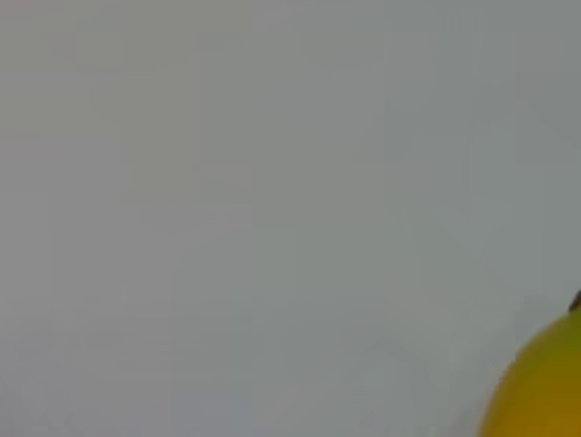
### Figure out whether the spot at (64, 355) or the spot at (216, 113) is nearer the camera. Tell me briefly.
Pretty sure it's the spot at (64, 355).

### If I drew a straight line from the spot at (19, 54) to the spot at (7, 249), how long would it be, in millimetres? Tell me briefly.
Close to 82 mm.

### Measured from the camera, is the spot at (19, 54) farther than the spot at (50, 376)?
yes

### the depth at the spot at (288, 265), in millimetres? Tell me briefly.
Around 300 mm.

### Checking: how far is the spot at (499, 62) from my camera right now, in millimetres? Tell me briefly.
About 342 mm from the camera.

